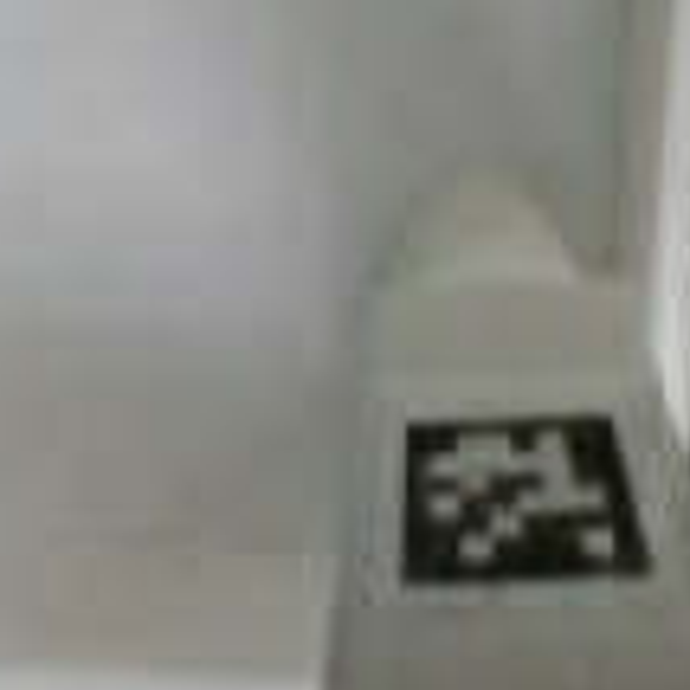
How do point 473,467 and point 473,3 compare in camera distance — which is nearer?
point 473,467

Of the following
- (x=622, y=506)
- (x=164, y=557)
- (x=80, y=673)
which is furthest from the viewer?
(x=164, y=557)

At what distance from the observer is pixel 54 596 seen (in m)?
0.15

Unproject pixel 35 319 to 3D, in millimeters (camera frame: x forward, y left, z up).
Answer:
(159, 46, 2)

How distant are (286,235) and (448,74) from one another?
0.03m

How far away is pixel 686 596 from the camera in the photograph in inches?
2.82

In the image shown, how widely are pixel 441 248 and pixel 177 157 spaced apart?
1.56 inches

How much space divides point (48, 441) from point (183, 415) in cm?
2.0

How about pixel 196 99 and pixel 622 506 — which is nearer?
pixel 622 506

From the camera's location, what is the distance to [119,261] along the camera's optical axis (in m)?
0.16

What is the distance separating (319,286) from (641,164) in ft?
0.16

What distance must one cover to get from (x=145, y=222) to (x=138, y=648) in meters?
0.04

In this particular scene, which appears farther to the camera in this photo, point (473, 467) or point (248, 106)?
point (248, 106)

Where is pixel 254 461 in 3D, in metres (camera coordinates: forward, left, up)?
(0.160, 0.014, -0.010)

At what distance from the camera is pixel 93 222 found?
0.16 metres

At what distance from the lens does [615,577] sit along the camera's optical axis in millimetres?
73

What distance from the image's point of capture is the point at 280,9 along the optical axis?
0.490ft

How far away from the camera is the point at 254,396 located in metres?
0.16

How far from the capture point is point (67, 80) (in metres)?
0.15

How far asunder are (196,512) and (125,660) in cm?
2.5

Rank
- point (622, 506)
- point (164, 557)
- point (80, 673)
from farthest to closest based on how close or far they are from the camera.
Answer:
point (164, 557) > point (80, 673) > point (622, 506)

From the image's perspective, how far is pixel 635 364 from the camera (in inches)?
3.61

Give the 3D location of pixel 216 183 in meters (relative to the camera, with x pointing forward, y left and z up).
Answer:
(0.154, 0.019, 0.013)
